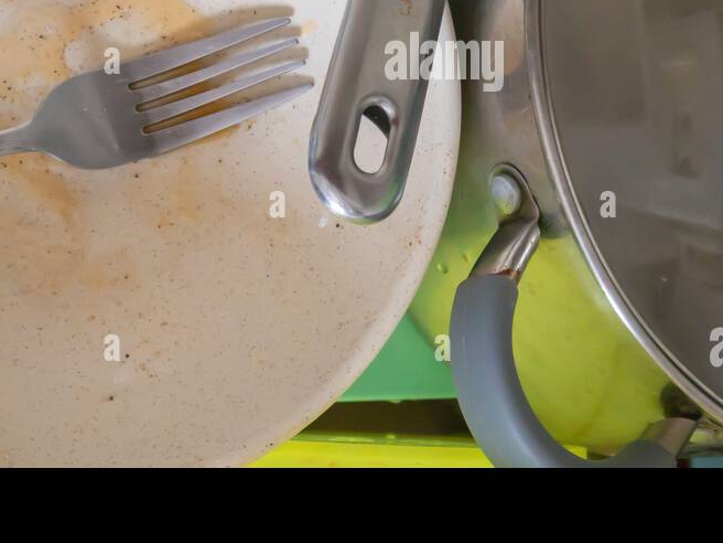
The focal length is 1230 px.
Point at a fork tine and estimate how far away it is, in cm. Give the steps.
Location: (195, 50)
Opposite edges: (120, 74), (288, 17)
Apparent size = √((288 − 120)² + (74 − 17)²) = 177 px
Physical size ≈ 5.3 cm
Distance = focal length × physical size ÷ apparent size = 1230 × 5.3 ÷ 177 = 36.8 cm
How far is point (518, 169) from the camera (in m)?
0.33
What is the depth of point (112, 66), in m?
0.37
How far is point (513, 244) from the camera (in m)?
0.32
